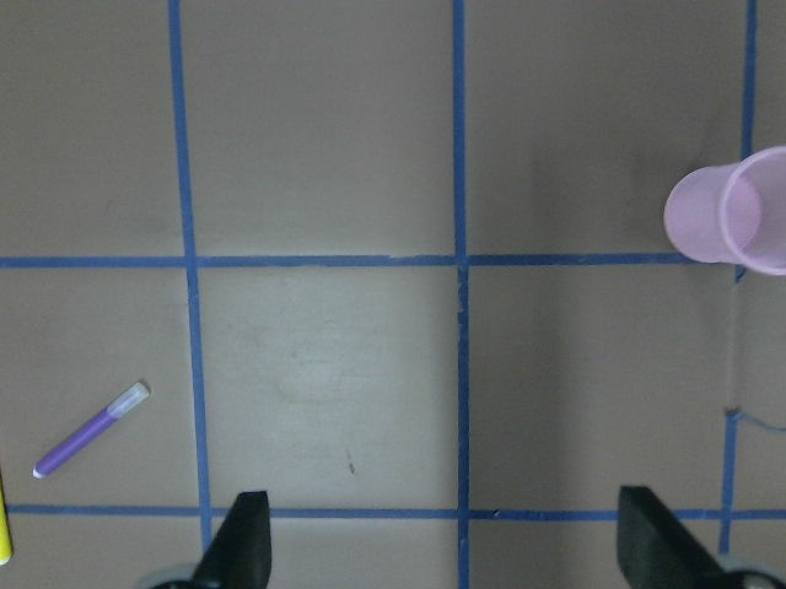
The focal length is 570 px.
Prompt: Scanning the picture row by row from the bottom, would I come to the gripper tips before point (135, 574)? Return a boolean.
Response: false

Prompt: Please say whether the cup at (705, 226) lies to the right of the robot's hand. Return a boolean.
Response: true

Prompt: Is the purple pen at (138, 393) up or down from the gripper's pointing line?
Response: down

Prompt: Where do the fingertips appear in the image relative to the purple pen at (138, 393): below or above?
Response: below

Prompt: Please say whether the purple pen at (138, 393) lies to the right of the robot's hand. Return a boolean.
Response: false

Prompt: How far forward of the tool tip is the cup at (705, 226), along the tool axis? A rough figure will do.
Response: approx. 27 cm

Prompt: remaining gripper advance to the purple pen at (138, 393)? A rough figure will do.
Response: approx. 35 cm

